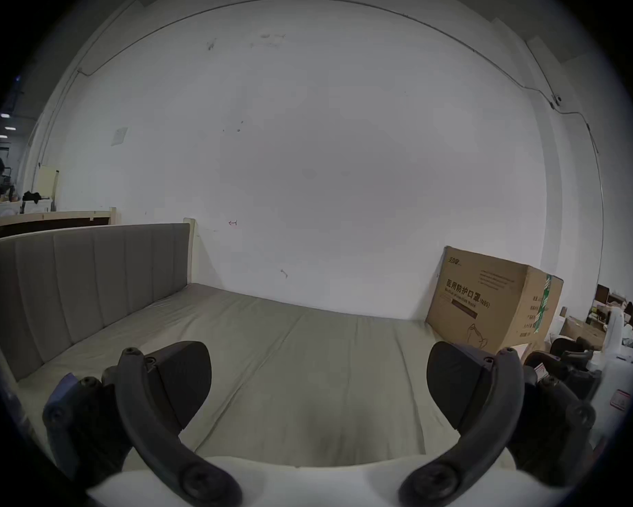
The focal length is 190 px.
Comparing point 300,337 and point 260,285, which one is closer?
point 300,337

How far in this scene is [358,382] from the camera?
1.701 ft

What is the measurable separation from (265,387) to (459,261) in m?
1.09

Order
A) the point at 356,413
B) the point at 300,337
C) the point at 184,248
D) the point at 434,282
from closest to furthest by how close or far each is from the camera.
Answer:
1. the point at 356,413
2. the point at 300,337
3. the point at 184,248
4. the point at 434,282

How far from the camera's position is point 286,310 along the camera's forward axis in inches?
38.12

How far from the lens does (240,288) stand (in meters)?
1.07

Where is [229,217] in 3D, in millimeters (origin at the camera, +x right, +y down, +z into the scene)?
(-489, -203, 1014)

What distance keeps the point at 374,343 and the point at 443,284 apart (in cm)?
59.3

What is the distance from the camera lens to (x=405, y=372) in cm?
57.9

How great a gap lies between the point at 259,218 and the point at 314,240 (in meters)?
0.32

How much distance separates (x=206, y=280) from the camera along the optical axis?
1.06 metres

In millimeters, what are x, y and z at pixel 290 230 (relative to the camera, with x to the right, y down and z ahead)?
(-141, -125, 1027)

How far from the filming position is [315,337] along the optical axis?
2.493 ft

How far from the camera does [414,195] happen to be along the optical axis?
99.3 centimetres

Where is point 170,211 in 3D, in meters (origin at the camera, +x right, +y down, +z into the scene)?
(-0.935, -0.265, 1.001)

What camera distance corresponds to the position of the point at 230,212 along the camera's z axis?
39.78 inches

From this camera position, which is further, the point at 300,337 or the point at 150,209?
the point at 150,209

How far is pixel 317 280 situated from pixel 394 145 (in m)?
0.89

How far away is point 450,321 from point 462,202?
2.419 ft

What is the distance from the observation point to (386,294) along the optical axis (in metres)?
1.07

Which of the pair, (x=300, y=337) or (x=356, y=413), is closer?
(x=356, y=413)

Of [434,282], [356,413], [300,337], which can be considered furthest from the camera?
[434,282]

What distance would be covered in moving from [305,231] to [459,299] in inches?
35.80
